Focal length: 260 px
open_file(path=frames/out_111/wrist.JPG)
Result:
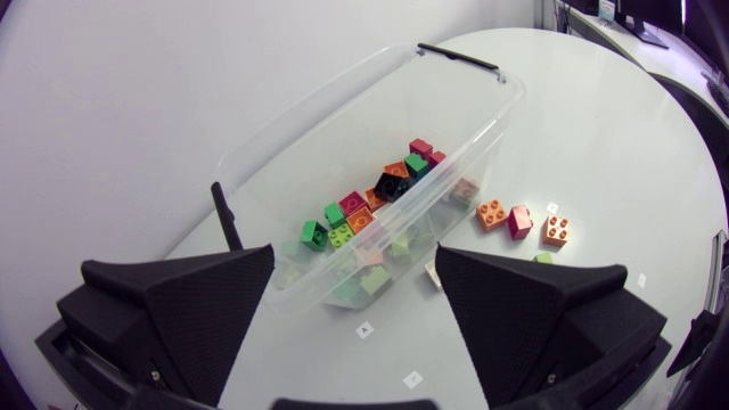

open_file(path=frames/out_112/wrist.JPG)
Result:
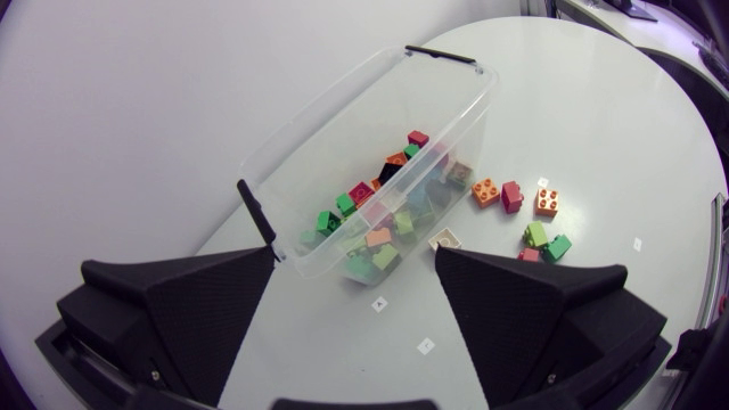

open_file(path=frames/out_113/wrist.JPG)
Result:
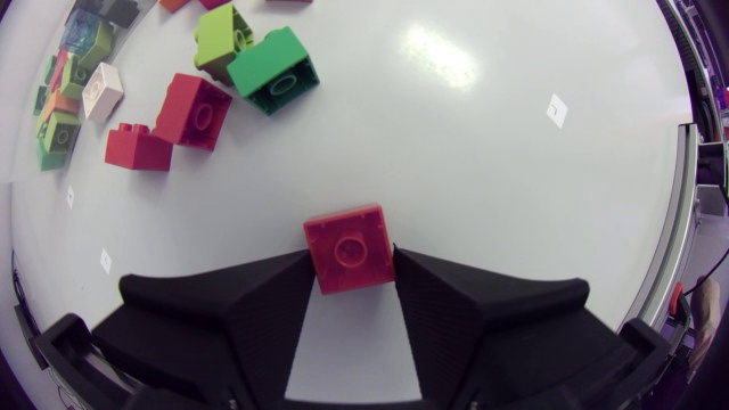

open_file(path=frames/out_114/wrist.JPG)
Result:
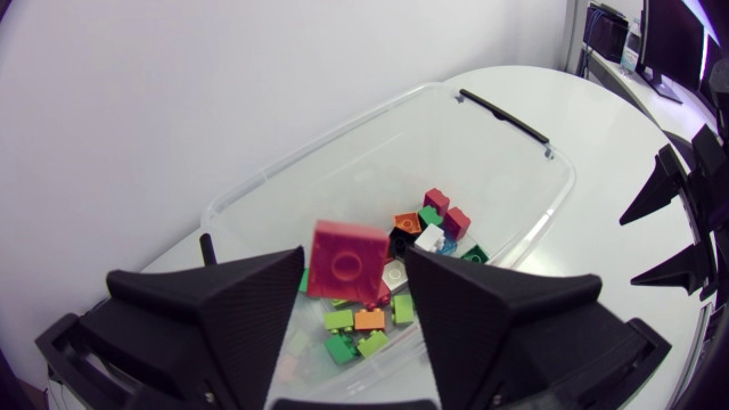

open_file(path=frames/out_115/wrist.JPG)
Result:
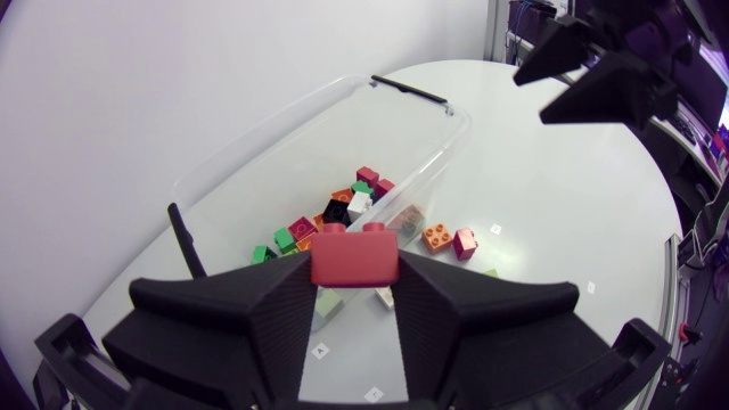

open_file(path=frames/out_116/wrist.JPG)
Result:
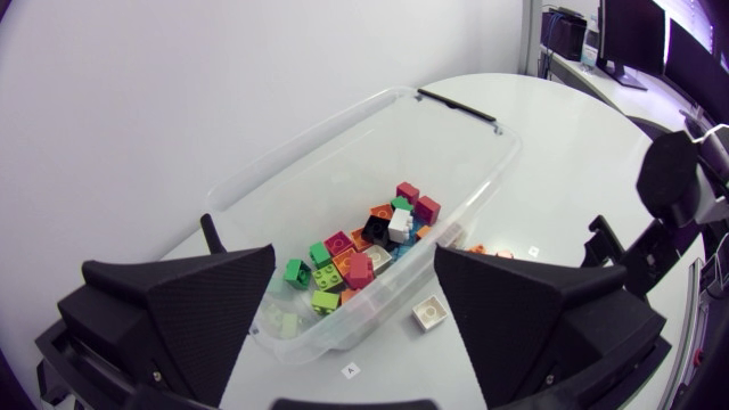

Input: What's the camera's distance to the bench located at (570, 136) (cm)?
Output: 45.2 centimeters.
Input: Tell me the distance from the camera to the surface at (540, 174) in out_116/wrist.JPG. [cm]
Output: 39.3 centimeters.
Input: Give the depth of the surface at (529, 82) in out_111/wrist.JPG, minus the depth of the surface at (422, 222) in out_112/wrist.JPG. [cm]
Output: 13.3 centimeters.
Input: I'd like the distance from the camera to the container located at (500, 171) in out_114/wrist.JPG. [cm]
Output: 23.5 centimeters.
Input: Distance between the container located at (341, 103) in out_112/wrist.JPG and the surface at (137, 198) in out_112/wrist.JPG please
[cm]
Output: 44.1 centimeters.
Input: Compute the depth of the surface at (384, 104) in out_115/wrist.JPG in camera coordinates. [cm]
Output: 31.5 centimeters.
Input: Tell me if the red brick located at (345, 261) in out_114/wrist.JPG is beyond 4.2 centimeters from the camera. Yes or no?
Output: Yes.
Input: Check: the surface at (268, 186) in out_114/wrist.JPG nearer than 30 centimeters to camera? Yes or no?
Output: Yes.
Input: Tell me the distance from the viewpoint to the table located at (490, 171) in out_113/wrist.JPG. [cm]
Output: 12.0 centimeters.
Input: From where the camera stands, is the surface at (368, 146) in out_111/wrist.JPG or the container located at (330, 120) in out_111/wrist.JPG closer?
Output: The container located at (330, 120) in out_111/wrist.JPG.
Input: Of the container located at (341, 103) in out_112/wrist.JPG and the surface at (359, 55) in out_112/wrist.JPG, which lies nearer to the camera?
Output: The container located at (341, 103) in out_112/wrist.JPG.
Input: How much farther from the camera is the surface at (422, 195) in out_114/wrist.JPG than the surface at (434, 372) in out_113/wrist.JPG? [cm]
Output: 29.8 centimeters.
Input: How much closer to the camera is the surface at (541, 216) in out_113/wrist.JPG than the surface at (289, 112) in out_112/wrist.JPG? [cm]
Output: 41.5 centimeters.
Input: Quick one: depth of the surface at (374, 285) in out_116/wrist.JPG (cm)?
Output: 14.3 centimeters.
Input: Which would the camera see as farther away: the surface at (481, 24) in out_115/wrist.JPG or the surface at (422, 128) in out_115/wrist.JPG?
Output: The surface at (481, 24) in out_115/wrist.JPG.
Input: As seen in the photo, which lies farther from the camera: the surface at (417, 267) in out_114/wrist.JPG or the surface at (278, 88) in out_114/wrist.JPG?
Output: The surface at (278, 88) in out_114/wrist.JPG.
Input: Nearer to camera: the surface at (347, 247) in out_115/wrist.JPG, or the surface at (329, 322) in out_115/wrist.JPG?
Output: The surface at (347, 247) in out_115/wrist.JPG.
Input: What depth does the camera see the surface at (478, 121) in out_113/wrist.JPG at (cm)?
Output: 12.0 centimeters.
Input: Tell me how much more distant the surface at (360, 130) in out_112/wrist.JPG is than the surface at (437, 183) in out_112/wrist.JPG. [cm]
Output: 10.6 centimeters.
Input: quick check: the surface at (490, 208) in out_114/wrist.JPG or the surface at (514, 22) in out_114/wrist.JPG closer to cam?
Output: The surface at (490, 208) in out_114/wrist.JPG.
